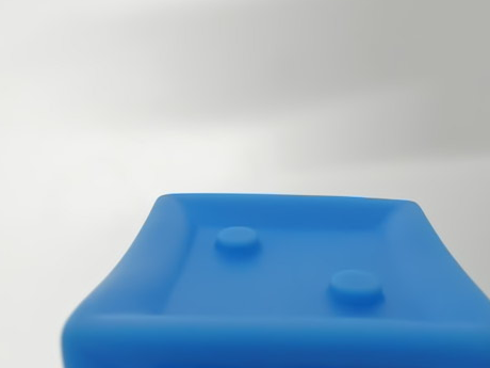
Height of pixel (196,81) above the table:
0 cm
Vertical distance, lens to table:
24 cm
